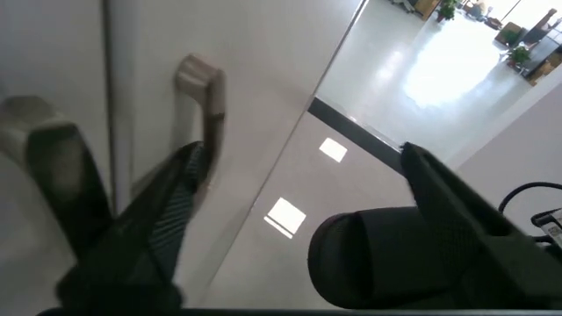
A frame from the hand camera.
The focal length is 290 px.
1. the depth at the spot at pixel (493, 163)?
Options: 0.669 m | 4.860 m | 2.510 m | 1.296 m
1.296 m
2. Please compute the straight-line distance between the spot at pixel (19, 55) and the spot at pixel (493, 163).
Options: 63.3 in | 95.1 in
63.3 in
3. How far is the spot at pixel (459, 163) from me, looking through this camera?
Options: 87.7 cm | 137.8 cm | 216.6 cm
137.8 cm
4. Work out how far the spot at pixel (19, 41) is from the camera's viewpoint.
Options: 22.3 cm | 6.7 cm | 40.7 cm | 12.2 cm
6.7 cm
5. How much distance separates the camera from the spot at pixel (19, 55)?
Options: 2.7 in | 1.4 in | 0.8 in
2.7 in
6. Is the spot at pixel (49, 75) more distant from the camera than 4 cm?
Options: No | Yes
Yes
